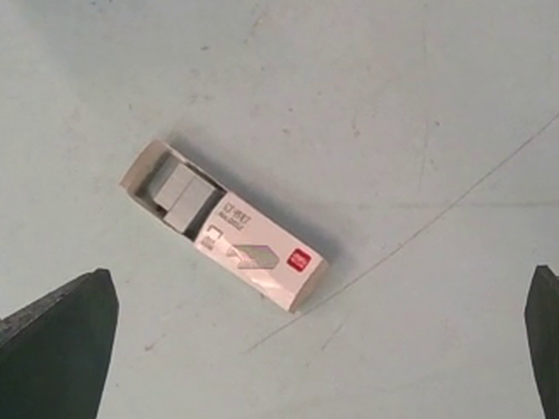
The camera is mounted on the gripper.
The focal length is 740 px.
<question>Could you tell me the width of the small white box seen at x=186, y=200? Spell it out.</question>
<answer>one inch</answer>
